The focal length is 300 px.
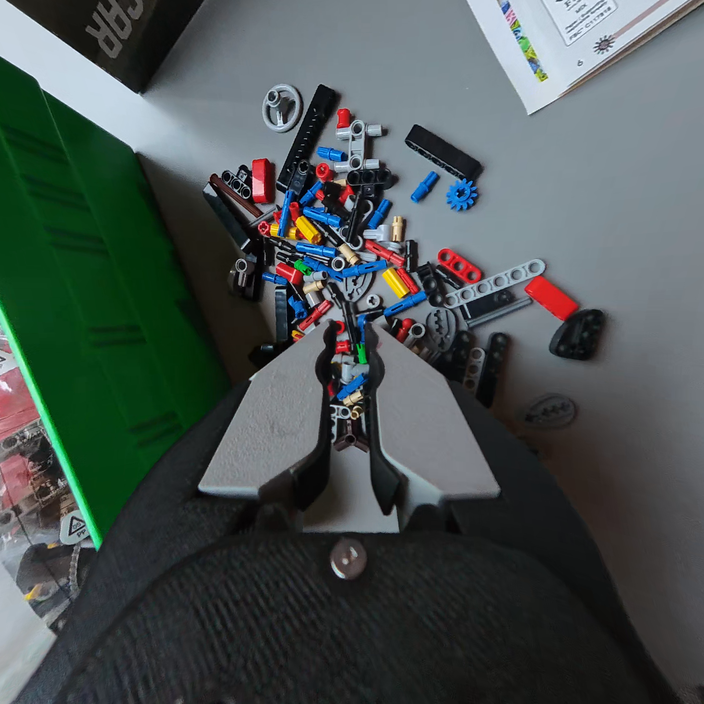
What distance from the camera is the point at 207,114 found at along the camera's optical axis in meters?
0.18

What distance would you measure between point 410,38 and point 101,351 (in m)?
0.20

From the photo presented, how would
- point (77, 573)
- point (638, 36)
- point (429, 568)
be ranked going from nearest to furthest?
point (429, 568), point (638, 36), point (77, 573)

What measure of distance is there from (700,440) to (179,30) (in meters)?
0.35

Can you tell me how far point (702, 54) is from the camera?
11.6 cm

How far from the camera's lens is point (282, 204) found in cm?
17.3

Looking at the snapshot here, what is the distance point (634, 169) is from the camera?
127mm

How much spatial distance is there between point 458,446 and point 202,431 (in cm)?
6.6

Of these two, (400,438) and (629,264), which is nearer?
(400,438)

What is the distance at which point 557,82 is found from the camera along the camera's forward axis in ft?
0.42

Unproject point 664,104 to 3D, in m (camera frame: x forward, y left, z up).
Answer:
(0.121, -0.129, 0.102)

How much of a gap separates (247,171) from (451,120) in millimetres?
113

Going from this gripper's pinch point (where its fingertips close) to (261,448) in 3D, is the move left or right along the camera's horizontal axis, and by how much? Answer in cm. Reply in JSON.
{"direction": "left", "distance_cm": 2.2}

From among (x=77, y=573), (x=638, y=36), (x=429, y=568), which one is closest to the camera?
(x=429, y=568)

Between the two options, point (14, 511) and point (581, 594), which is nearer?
point (581, 594)

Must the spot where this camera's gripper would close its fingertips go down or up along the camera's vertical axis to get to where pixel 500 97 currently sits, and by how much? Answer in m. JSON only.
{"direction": "up", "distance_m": 0.103}

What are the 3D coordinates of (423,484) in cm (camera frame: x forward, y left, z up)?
(6.5, -1.6, -2.9)

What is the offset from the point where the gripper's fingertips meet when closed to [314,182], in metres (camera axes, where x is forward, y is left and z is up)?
(0.013, 0.021, 0.080)

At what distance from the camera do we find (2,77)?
0.424 feet

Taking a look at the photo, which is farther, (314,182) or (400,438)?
(314,182)

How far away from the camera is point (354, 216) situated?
151mm

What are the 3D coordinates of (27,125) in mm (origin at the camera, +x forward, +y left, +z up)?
(132, 145, 101)

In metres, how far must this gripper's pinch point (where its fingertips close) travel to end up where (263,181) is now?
0.10

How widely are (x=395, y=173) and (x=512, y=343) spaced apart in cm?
10.6

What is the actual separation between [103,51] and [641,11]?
255mm

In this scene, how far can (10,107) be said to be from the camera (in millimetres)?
128

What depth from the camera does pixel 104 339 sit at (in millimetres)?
127
